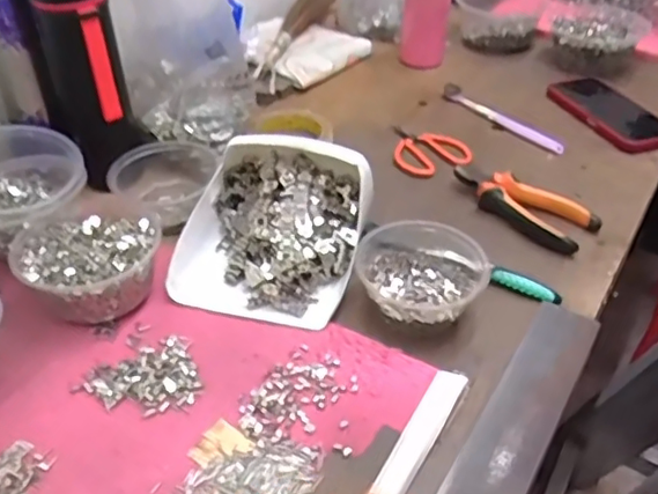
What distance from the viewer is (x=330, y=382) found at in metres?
0.487

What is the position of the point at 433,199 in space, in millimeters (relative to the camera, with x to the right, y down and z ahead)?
(111, -51, 698)

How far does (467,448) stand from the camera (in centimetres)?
45.2

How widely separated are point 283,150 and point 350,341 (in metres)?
0.201

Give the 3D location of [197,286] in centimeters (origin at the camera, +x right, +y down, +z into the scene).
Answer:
(-11.3, 3.4, 55.9)

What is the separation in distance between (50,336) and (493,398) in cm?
35.3

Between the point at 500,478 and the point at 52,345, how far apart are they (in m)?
0.355

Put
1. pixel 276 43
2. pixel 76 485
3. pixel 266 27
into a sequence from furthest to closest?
pixel 266 27 > pixel 276 43 > pixel 76 485

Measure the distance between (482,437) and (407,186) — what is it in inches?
12.98

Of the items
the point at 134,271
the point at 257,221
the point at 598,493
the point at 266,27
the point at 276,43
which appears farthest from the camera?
the point at 598,493

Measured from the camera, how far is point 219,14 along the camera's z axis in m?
0.676

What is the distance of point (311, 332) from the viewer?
52.9cm

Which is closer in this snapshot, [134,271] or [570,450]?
[134,271]

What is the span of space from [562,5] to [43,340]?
936 millimetres

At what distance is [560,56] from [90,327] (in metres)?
0.725

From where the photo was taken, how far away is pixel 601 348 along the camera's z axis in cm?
147.1

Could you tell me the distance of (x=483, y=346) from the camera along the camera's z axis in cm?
52.7

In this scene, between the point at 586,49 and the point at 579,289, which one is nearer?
the point at 579,289

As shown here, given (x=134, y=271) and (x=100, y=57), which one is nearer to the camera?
(x=134, y=271)

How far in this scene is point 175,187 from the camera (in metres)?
0.676

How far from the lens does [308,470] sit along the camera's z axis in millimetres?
434

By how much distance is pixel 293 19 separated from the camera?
3.108 feet

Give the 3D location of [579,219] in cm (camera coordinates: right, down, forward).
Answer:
(24.7, -2.7, 64.5)
